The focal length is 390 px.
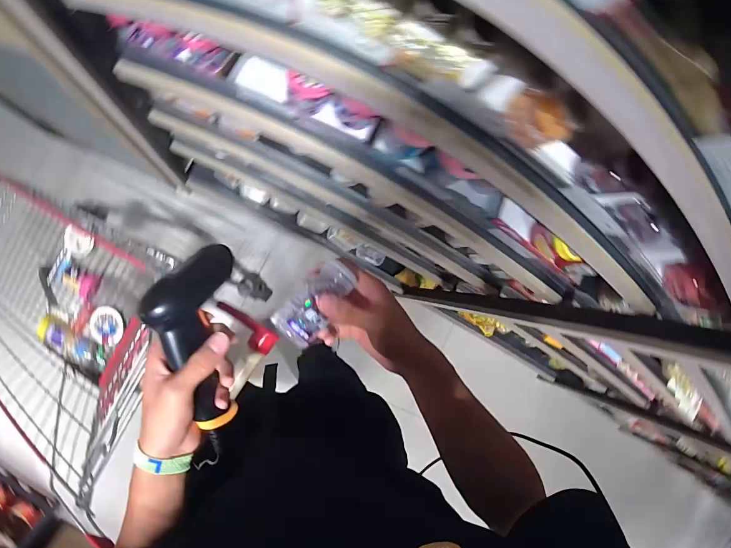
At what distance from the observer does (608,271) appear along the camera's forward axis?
447mm

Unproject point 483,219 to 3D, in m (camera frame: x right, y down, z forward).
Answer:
(0.194, -0.089, 0.607)

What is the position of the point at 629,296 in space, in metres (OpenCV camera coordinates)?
(0.391, 0.025, 0.467)

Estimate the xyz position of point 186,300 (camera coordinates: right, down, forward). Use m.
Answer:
(-0.153, 0.022, 0.306)

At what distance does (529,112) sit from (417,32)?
0.414 ft

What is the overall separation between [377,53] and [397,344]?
0.923 ft

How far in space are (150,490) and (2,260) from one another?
95.0cm

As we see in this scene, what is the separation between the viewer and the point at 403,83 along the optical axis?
0.343 meters

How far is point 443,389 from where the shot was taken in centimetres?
38.5

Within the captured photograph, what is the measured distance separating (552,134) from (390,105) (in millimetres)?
168

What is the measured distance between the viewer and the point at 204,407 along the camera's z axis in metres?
0.318

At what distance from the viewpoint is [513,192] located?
0.406 m

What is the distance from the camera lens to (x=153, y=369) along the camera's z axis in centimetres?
29.8

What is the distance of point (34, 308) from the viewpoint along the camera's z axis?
77.7 centimetres

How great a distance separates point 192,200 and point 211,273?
110.2 centimetres

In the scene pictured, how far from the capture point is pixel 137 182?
122.3 cm

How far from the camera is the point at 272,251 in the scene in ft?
4.555

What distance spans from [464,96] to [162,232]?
123.0 centimetres
